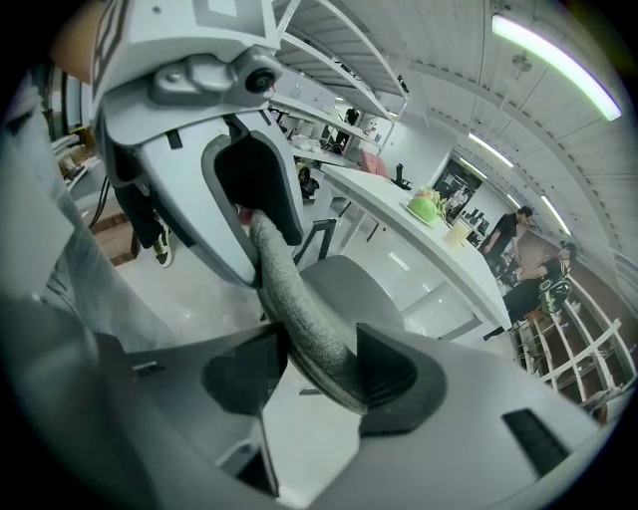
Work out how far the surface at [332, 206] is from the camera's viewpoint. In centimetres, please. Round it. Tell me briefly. The camera sees the surface at [332, 206] at a depth of 212 centimetres.
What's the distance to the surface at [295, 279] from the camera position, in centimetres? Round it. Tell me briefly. The surface at [295, 279] lies at roughly 10 centimetres from the camera.
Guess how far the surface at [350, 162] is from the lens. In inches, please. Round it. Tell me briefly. Relative to the camera, the surface at [350, 162] sits at a depth of 75 inches.
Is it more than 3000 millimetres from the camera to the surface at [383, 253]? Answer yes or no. no
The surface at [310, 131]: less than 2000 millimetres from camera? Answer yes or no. no
